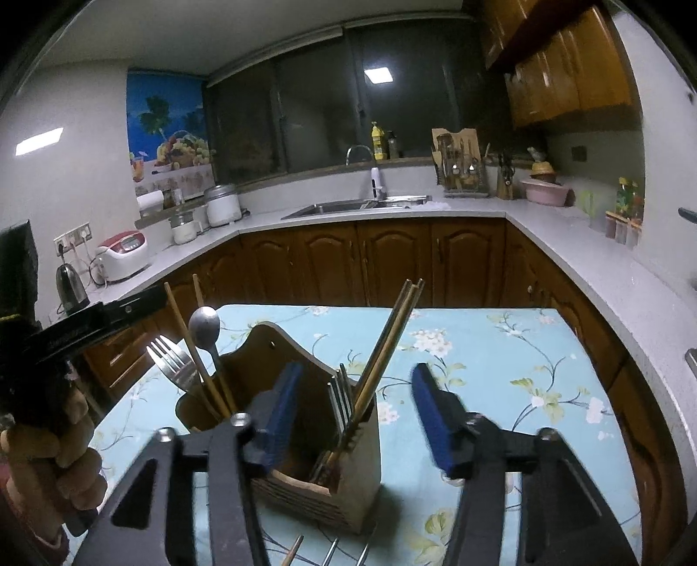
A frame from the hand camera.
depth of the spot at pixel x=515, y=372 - 30.3 centimetres
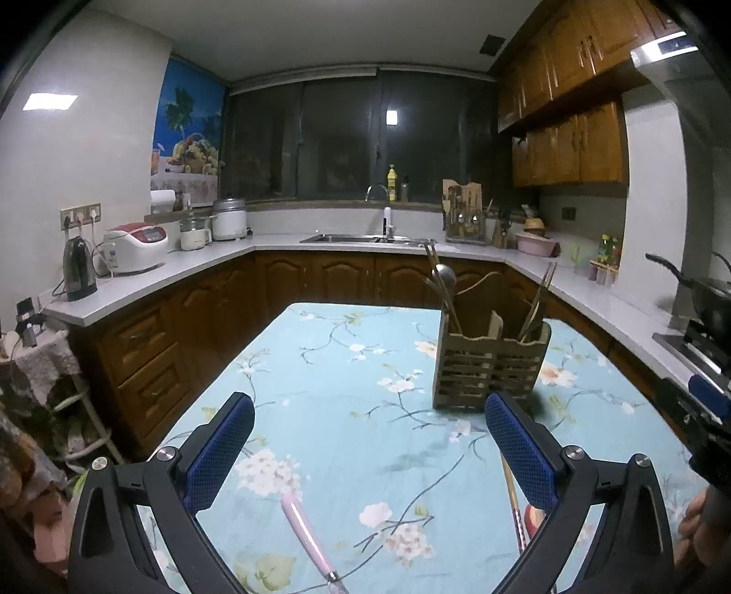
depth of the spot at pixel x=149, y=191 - 113.5 centimetres
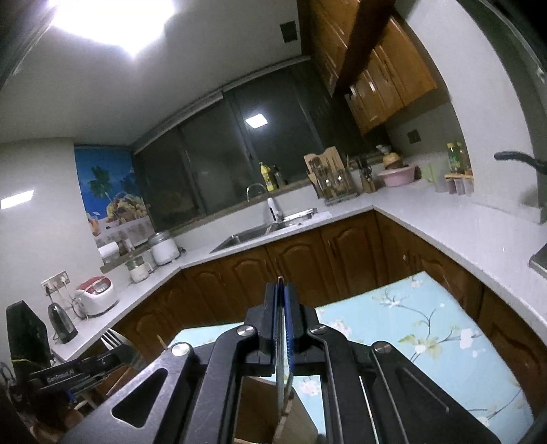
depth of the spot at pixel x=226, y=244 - 155.6 centimetres
